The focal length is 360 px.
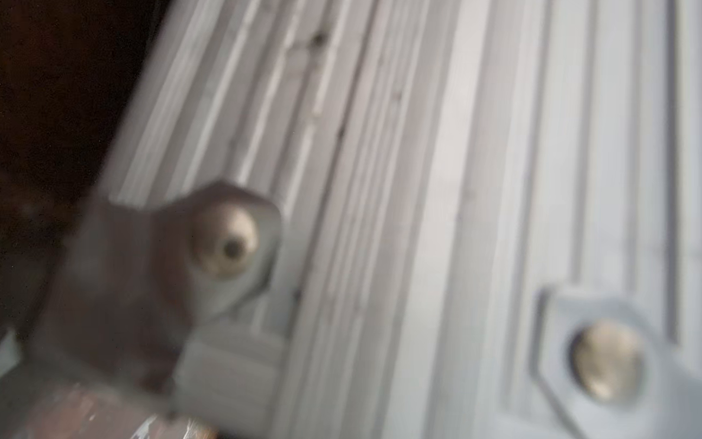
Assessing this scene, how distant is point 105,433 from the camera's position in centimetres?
9.9

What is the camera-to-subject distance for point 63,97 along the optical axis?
46mm

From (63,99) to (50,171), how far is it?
10 millimetres

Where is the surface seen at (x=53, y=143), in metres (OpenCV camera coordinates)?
(-0.043, -0.010, 0.047)

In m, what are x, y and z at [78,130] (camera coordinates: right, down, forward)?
(-0.042, -0.013, 0.050)

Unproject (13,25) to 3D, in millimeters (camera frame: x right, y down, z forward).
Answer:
(-38, -21, 35)

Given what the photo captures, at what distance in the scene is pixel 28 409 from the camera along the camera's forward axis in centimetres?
6.2

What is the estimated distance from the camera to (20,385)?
0.057 m

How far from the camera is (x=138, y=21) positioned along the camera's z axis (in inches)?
2.17

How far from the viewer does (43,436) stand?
0.069 meters

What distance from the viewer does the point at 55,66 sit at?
0.043m

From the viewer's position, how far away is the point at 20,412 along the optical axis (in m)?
0.059

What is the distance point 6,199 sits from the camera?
0.042 meters
